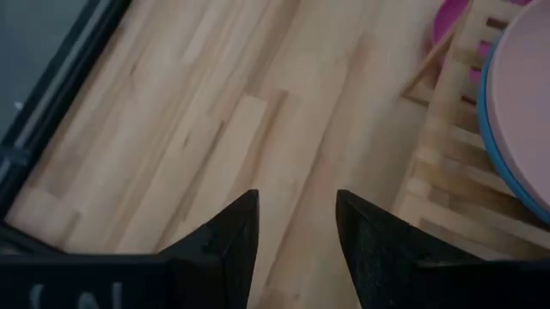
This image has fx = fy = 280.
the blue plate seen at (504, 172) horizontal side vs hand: right
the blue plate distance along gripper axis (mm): 70
